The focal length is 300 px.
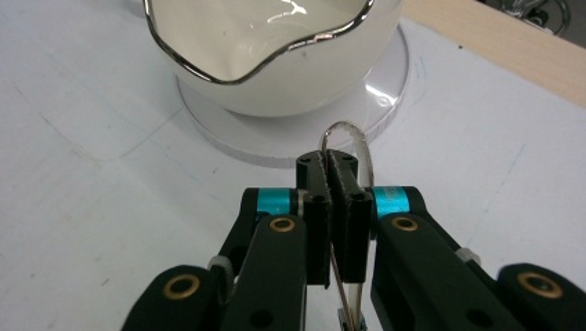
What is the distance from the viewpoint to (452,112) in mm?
205

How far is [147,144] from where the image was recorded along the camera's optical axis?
0.205 m

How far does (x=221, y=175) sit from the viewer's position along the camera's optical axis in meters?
0.193

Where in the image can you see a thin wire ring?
(346, 138)

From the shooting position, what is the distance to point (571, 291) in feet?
0.170

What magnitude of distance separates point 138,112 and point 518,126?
0.263 meters

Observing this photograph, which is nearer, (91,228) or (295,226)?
(295,226)

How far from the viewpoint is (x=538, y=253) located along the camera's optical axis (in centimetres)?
16.6

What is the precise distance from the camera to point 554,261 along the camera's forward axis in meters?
0.164

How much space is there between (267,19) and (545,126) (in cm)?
20.1

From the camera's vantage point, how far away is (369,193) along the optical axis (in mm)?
83

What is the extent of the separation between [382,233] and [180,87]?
0.182 metres

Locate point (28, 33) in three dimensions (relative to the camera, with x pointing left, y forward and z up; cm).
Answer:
(22.5, 25.4, 11.2)

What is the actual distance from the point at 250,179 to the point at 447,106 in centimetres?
14.3

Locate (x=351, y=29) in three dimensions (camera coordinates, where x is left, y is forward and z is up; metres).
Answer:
(-0.023, 0.118, 0.053)

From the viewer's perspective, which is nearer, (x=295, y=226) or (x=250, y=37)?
(x=295, y=226)

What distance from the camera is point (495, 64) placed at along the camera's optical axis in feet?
0.723

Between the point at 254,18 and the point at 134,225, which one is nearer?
the point at 134,225
